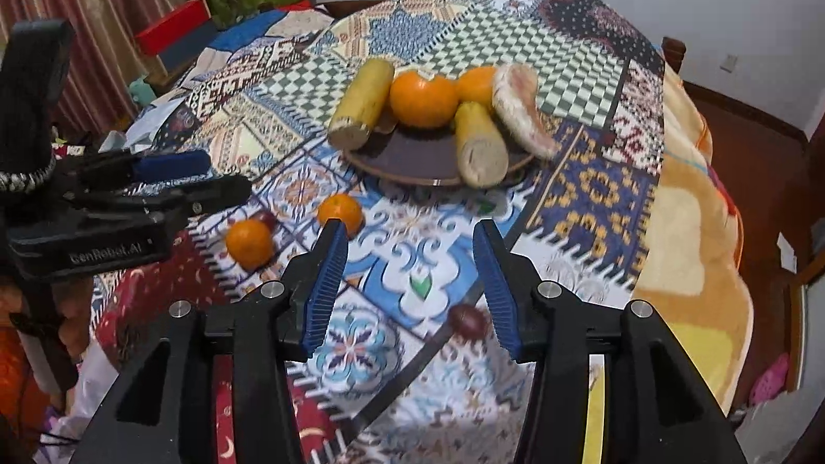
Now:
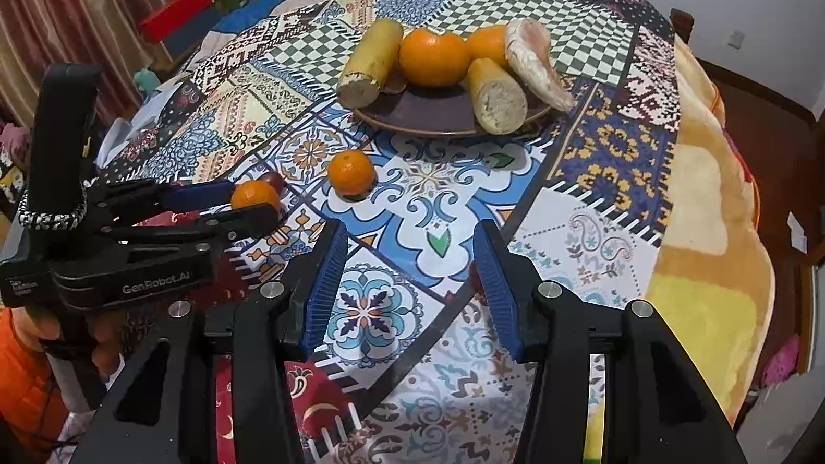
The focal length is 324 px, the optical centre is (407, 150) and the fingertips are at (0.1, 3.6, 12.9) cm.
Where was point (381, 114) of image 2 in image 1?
[370, 155]
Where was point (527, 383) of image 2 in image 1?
[498, 414]
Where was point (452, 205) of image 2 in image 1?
[435, 251]
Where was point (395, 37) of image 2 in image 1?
[386, 79]
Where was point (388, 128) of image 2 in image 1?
[375, 173]
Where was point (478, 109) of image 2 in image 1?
[462, 162]
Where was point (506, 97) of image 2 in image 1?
[488, 153]
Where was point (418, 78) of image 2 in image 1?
[407, 119]
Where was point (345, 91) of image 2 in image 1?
[335, 135]
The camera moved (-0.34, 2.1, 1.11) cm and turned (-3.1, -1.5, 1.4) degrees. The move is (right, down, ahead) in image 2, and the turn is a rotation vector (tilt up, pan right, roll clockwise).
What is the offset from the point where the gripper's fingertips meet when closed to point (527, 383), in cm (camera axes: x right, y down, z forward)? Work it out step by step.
Same point in image 1: (498, 414)
Lens distortion: large, but it has little effect on this depth
With the camera's turn undone = (498, 414) rotated by (3.1, 1.5, -1.4) degrees = (509, 386)
Parallax in x = 509 − 527 = -18 px
Pixels from centre = 509 − 407 = 102 px
Depth = (focal length × move right − pixels from centre × move ahead) / parallax = (324 × (-0.34) − 102 × 1.11) / (-18) = (-110.16 − 113.22) / (-18) = -223.38 / (-18) = 12.4 cm
Right of the camera ≈ 6.1 cm
Down from the camera ≈ 11.8 cm
Offset = (right, down, depth) − fingertips = (6.1, 11.8, 12.4) − (0.1, 3.6, 12.9) = (6.0, 8.2, -0.5) cm
Is that point where the fingertips would close? no
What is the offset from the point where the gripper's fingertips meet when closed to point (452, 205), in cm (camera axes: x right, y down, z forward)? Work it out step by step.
Same point in image 1: (435, 251)
Lens distortion: too large to triangulate
Estimated depth ≈ 20.2 cm
Right of the camera = (x − centre x) × depth / focal length = (452 − 407) × 20.2 / 324 = 2.8 cm
Down from the camera = (y − centre y) × depth / focal length = (205 − 150) × 20.2 / 324 = 3.4 cm
Offset = (right, down, depth) − fingertips = (2.8, 3.4, 20.2) − (0.1, 3.6, 12.9) = (2.7, -0.2, 7.3) cm
Is that point where the fingertips would close? no
